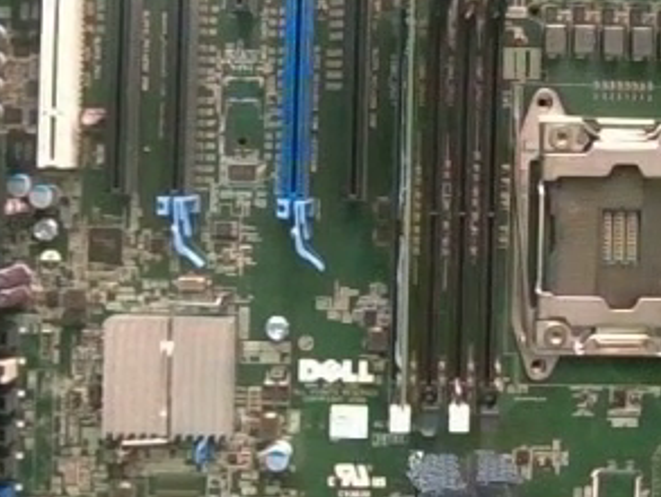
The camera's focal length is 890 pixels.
By my estimate, the empty processor socket located at <621, 240> is 12.3 inches from the camera.
By my estimate, the surface at <386, 170> is 12.6 inches from the camera.
From where the picture was taken, the surface at <174, 21> is about 12.3 inches away.
The real-world distance between the empty processor socket located at <621, 240> and the surface at <427, 430> is approximately 3.8 inches.
Straight-line distance, the surface at <386, 170> to the surface at <213, 73>: 2.8 inches.
The range from the camera to the surface at <129, 407> is 12.8 inches.
By my estimate, the surface at <427, 430> is 12.6 inches from the camera.
Measured from the camera, the surface at <506, 21> is 12.2 inches away.
